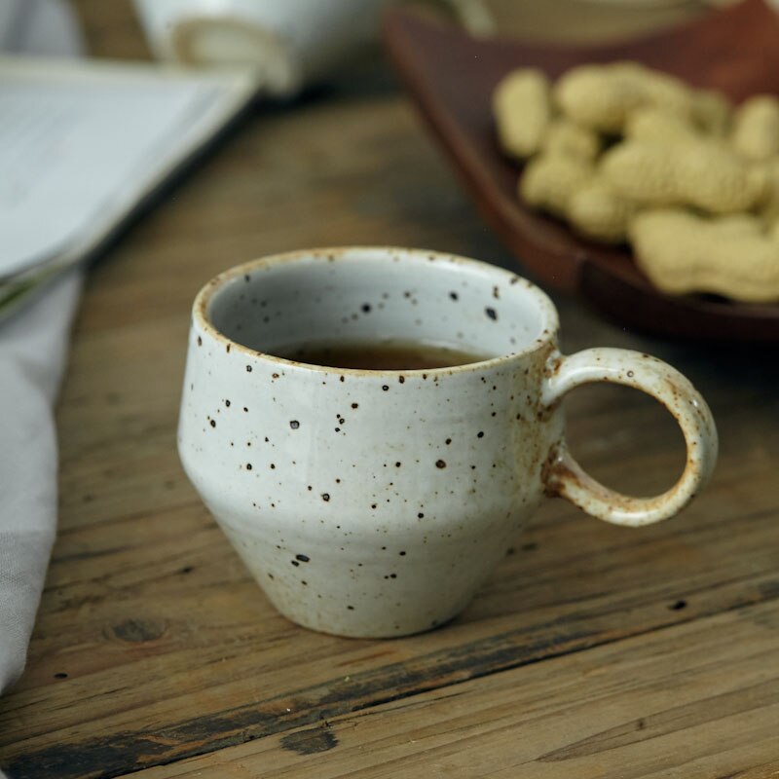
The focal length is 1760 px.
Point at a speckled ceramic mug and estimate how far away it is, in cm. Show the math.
Position in the image: (396, 438)
Opposite edges: (182, 426), (716, 438)
Size in the image = sqrt((716 - 182)**2 + (438 - 426)**2) = 534 px
True size ~ 10.8 cm
Depth = focal length * true size / size in the image = 1760 * 10.8 / 534 = 35.6 cm
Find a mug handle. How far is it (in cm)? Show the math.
Position in the image: (652, 386)
Opposite edges: (596, 349), (662, 518)
Size in the image = sqrt((662 - 596)**2 + (518 - 349)**2) = 181 px
True size ~ 3.7 cm
Depth = focal length * true size / size in the image = 1760 * 3.7 / 181 = 36.0 cm
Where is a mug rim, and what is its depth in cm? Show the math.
Position in the image: (388, 250)
Opposite edges: (195, 300), (557, 315)
Size in the image = sqrt((557 - 195)**2 + (315 - 300)**2) = 362 px
True size ~ 7.7 cm
Depth = focal length * true size / size in the image = 1760 * 7.7 / 362 = 37.4 cm
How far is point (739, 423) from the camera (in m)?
0.475
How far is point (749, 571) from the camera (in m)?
0.407
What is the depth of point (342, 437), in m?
0.343
